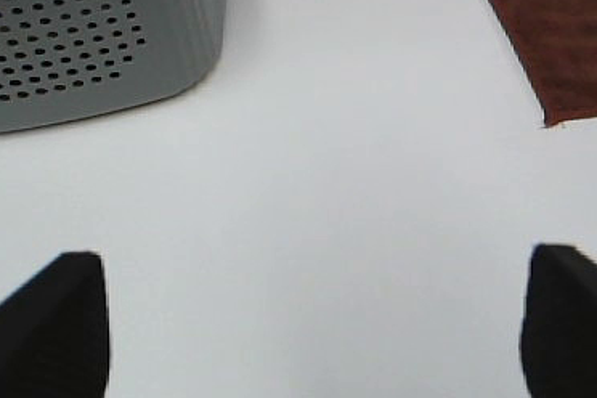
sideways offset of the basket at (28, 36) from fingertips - 14 cm left
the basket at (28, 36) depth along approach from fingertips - 30 cm
